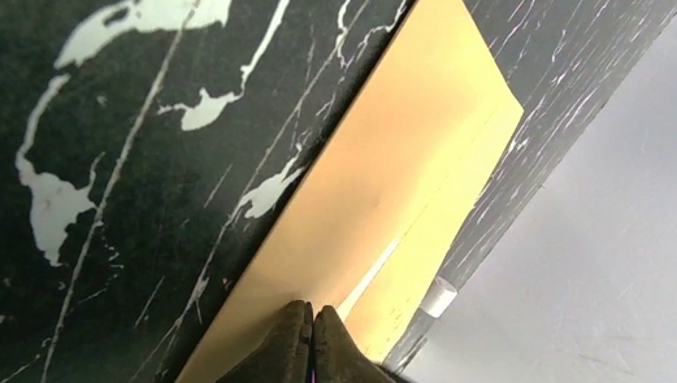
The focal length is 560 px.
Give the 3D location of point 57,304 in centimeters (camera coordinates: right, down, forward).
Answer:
(-3.4, 1.3, 6.5)

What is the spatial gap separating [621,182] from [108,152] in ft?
2.375

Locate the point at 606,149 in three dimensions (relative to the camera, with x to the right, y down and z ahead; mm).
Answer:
(321, -49, 688)

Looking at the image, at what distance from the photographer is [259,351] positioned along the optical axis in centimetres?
10.1

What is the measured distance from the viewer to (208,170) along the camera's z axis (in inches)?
2.91

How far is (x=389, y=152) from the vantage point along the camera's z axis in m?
0.125

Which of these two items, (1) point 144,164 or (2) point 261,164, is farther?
(2) point 261,164

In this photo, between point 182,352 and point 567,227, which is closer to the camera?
point 182,352

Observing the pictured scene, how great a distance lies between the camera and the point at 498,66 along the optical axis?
156 millimetres

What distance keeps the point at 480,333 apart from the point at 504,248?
132 mm

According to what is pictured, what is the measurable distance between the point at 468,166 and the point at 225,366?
118 millimetres

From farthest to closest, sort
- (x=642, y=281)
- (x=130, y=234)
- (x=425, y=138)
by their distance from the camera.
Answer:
(x=642, y=281) → (x=425, y=138) → (x=130, y=234)

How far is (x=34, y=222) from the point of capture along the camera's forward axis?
5.4 cm

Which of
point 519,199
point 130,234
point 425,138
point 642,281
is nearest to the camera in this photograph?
point 130,234

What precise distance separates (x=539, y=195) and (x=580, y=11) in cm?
57.3

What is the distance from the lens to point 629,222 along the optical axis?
2.243 ft

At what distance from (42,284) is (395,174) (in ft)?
0.304

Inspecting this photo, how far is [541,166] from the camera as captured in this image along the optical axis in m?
0.501

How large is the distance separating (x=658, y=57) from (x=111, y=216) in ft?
2.352

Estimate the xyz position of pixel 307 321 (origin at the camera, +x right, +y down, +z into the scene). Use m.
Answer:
(-0.007, 0.029, 0.124)

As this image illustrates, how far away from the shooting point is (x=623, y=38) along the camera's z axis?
0.362 metres

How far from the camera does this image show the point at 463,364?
821 millimetres

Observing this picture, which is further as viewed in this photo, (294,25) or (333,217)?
(333,217)
